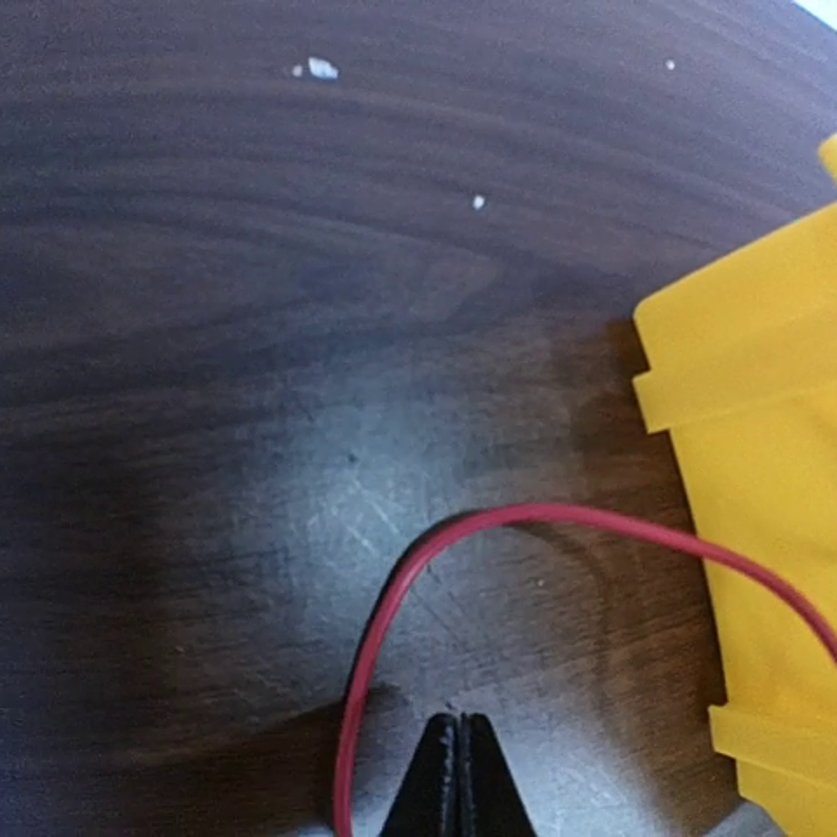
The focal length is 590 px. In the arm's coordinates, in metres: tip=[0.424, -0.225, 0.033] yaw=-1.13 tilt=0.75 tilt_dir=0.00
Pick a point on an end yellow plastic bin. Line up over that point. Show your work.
End yellow plastic bin: pixel (818, 384)
Where the gripper would land: (421, 715)
Gap right in the picture ≈ 0.055 m
Gap up in the picture ≈ 0.061 m
Picture right, in the arm's axes = (cos(yaw), sin(yaw)) = (cos(-1.13), sin(-1.13)) = (0.427, -0.904)
Picture up, in the arm's axes = (-sin(yaw), cos(yaw)) = (0.904, 0.427)
Move = gap right × picture right + gap up × picture up = 0.055 × (0.427, -0.904) + 0.061 × (0.904, 0.427) = (0.079, -0.024) m
Goal = tip + move = (0.424, -0.225) + (0.079, -0.024) = (0.503, -0.249) m
Length of the move = √(0.079² + (-0.024)²) = 0.083 m
Lined up before the move (within 0.02 m)? 0.083 ≥ 0.02, so no
